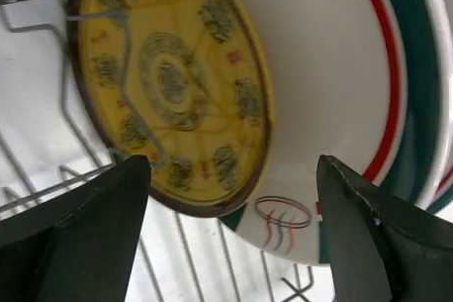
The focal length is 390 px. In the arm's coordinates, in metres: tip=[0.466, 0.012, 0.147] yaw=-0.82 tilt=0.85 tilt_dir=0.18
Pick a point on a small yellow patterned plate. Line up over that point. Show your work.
Small yellow patterned plate: at (167, 53)
Where the gripper would land: (161, 126)
Offset right in the image ≈ 0.000 m
Offset up in the image ≈ 0.041 m
Image right, in the arm's axes = (cos(yaw), sin(yaw)) = (cos(-0.82), sin(-0.82)) = (0.682, -0.731)
Image up, in the arm's axes = (-sin(yaw), cos(yaw)) = (0.731, 0.682)
Move = offset right * image right + offset up * image up = 0.000 * (0.682, -0.731) + 0.041 * (0.731, 0.682) = (0.030, 0.028) m
New position = tip + move = (0.466, 0.012) + (0.030, 0.028) = (0.496, 0.040) m
Distance to move = sqrt(0.030^2 + 0.028^2) = 0.041 m
Lined up before the move (within 0.02 m)? 0.041 >= 0.02, so no
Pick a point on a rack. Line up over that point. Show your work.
Rack: at (13, 141)
Where the gripper would land: (161, 126)
Offset right in the image ≈ -0.073 m
Offset up in the image ≈ -0.011 m
Image right, in the arm's axes = (cos(yaw), sin(yaw)) = (cos(-0.82), sin(-0.82)) = (0.682, -0.731)
Image up, in the arm's axes = (-sin(yaw), cos(yaw)) = (0.731, 0.682)
Move = offset right * image right + offset up * image up = -0.073 * (0.682, -0.731) + (-0.011) * (0.731, 0.682) = (-0.058, 0.046) m
New position = tip + move = (0.466, 0.012) + (-0.058, 0.046) = (0.408, 0.058) m
Distance to move = sqrt((-0.058)^2 + 0.046^2) = 0.074 m
Lined up before the move (within 0.02 m)? 0.074 >= 0.02, so no
